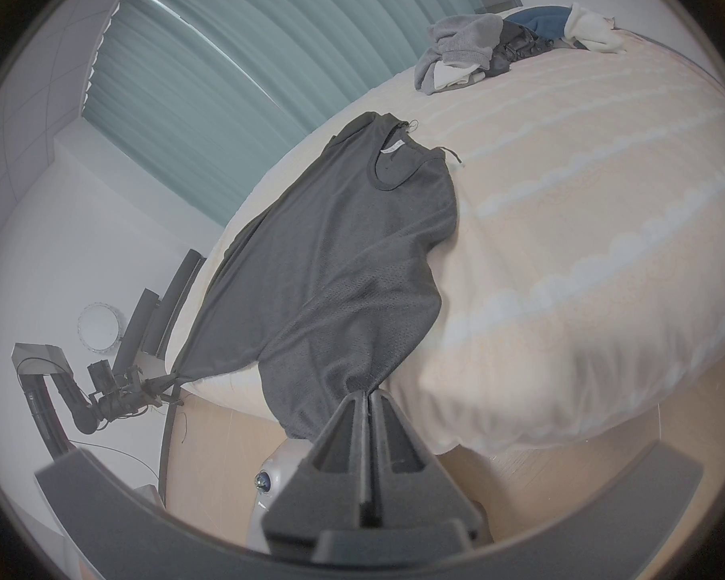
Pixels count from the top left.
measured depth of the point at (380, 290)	13.0 cm
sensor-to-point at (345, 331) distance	13.3 cm
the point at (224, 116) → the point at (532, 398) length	223.9 cm
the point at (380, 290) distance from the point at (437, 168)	12.3 cm
